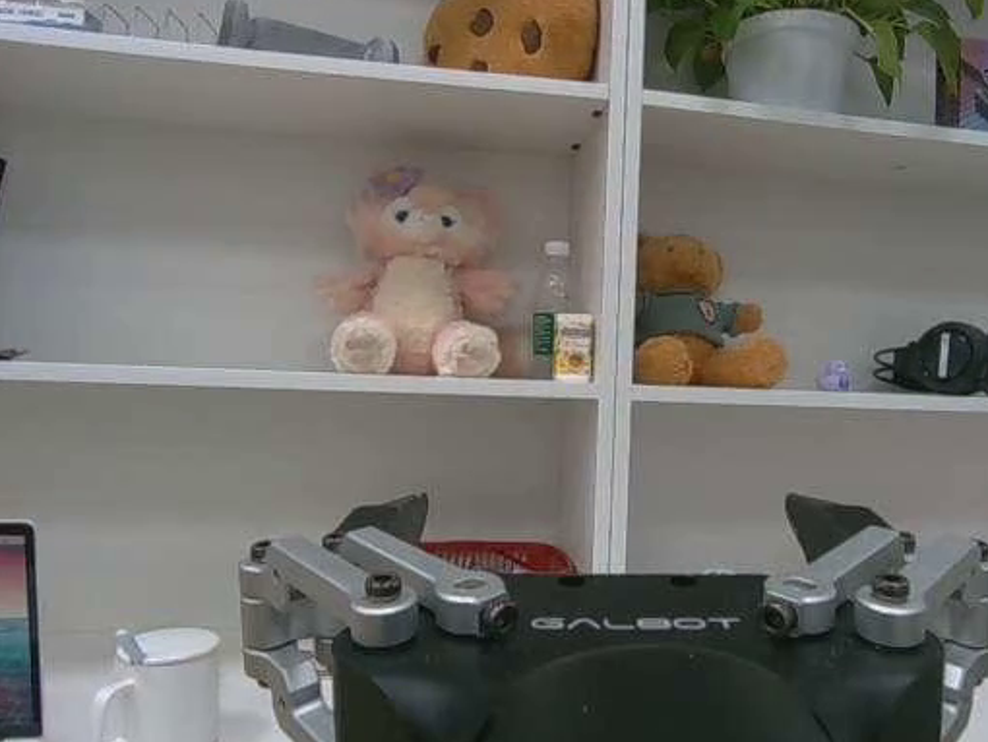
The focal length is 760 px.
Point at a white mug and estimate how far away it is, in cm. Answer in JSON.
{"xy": [165, 698], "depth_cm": 64.7}
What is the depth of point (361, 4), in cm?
104.9
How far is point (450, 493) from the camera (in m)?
1.057
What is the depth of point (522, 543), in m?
1.065
